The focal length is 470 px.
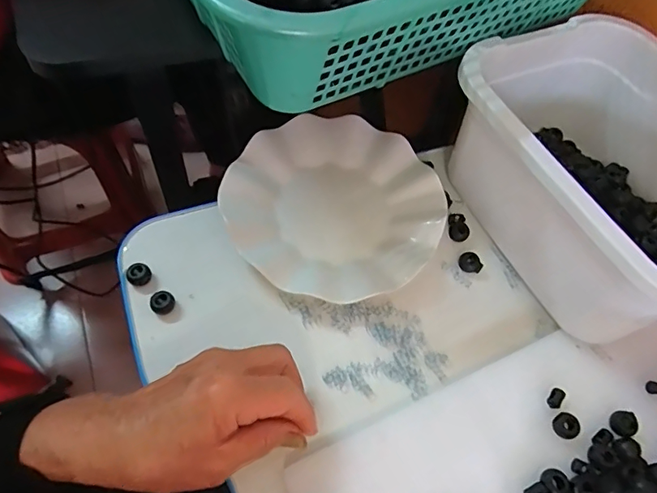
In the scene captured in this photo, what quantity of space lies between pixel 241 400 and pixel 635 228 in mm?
366

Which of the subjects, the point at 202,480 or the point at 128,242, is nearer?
the point at 202,480

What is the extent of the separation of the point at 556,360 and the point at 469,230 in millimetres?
129

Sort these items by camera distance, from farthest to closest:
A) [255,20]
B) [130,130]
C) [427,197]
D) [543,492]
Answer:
[130,130], [427,197], [543,492], [255,20]

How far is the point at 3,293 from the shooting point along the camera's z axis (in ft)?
3.33

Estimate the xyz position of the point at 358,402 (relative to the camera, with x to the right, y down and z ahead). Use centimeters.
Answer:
(2.2, 11.5, 34.8)

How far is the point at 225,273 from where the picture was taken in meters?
0.38

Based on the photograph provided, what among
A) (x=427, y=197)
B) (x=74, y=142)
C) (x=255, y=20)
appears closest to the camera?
(x=255, y=20)

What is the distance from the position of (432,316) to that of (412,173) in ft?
0.44

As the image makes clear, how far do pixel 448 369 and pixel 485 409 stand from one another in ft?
0.13

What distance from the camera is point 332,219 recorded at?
42.5 cm

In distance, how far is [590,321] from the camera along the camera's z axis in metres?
0.36

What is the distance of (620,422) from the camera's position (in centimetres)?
34.2

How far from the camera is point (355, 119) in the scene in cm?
45.1

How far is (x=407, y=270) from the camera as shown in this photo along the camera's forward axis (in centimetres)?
38.1

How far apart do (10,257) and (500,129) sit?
100.0cm

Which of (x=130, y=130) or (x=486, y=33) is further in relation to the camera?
(x=130, y=130)

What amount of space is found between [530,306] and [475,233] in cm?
7.8

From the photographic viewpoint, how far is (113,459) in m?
0.25

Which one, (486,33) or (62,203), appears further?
(62,203)

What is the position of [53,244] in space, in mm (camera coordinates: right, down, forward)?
(-575, -4, 988)

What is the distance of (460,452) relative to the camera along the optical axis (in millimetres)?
328

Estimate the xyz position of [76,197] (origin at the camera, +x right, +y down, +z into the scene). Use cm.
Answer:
(-68.5, -13.3, 128.7)
